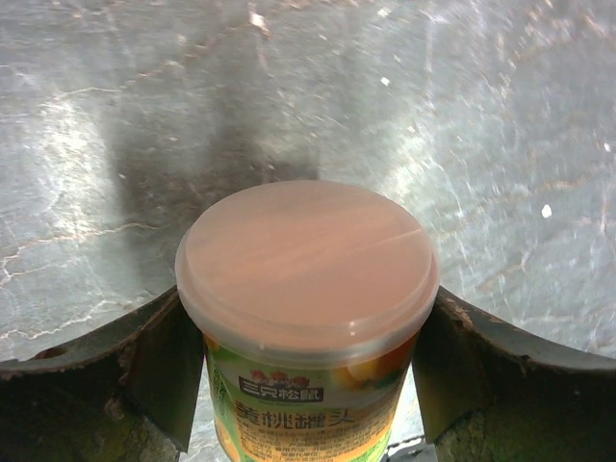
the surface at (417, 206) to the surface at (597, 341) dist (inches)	8.5
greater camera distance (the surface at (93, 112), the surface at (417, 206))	surface at (417, 206)
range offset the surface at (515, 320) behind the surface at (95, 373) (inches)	7.0
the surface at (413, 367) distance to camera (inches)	5.1
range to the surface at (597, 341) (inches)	11.3
